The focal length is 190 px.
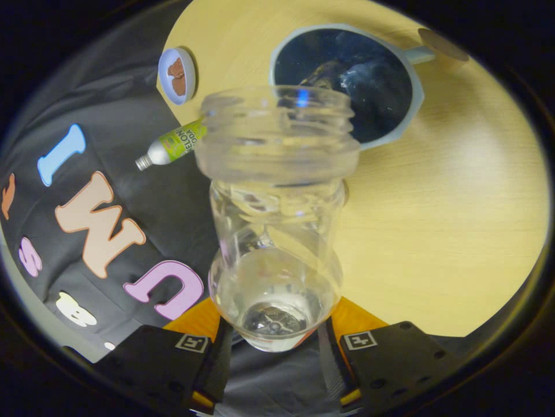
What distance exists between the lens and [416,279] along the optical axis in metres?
0.24

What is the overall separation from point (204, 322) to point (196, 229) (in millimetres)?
634

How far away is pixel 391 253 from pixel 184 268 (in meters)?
0.68

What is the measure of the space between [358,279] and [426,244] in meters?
0.23

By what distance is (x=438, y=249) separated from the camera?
176mm

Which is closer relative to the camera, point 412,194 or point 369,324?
point 369,324

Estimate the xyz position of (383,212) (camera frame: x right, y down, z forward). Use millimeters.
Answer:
(140, 5, 222)

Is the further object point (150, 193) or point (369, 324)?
point (150, 193)

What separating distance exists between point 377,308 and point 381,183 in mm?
433

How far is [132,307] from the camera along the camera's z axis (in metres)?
0.50

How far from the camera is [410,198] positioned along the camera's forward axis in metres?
0.18

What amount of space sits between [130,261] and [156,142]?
1.810 feet

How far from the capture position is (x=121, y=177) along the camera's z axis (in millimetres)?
505

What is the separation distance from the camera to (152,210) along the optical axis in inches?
22.59

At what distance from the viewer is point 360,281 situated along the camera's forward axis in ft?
1.25

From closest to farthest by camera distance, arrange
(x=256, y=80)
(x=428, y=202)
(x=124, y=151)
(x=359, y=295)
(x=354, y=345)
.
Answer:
(x=354, y=345)
(x=428, y=202)
(x=256, y=80)
(x=359, y=295)
(x=124, y=151)

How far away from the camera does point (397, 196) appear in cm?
18.9

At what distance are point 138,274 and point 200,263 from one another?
26.8cm

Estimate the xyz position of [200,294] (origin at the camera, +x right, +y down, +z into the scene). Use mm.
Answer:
(-320, 402, 659)

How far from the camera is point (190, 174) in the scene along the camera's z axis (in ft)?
2.10

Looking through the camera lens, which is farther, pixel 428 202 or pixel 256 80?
pixel 256 80

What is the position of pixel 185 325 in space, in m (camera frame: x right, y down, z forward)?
(-0.052, 0.074, 0.076)

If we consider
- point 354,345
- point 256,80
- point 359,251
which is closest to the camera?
point 354,345
